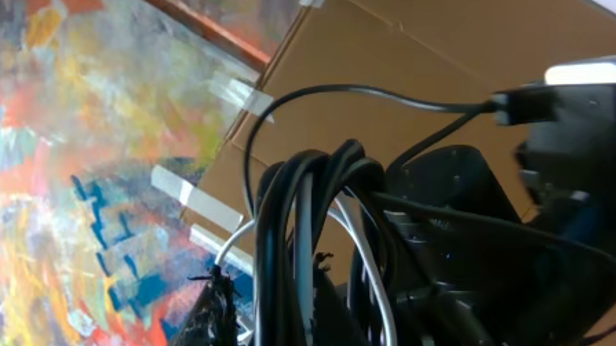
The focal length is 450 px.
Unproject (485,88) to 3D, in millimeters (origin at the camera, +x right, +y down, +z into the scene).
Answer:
(348, -168, 921)

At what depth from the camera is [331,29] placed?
0.911 meters

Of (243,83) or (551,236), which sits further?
(243,83)

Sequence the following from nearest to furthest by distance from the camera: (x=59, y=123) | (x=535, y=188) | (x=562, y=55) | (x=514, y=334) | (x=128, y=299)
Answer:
(x=514, y=334) < (x=535, y=188) < (x=562, y=55) < (x=59, y=123) < (x=128, y=299)

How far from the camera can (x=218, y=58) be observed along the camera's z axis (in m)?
0.933

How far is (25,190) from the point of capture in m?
1.002

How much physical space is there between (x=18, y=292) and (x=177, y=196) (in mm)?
492

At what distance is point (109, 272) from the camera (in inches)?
40.52

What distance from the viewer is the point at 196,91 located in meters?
0.948

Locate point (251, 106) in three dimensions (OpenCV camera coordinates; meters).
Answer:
(-0.122, -0.141, 0.942)

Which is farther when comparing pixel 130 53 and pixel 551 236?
pixel 130 53

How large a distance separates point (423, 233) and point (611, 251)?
102mm

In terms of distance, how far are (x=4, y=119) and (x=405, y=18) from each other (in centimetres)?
93.2

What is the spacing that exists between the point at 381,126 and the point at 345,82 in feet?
0.384

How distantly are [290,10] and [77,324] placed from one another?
0.895m

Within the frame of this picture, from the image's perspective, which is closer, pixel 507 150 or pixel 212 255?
pixel 507 150

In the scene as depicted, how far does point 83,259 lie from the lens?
3.370 ft

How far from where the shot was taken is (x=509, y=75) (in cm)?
91.6

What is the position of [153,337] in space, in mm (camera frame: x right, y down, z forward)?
(-369, 391, 1052)

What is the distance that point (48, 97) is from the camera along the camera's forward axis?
96.2 centimetres

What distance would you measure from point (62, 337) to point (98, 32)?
74.5 centimetres

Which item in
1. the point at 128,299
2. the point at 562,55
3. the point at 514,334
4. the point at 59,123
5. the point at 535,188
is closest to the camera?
the point at 514,334

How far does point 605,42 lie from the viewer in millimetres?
900
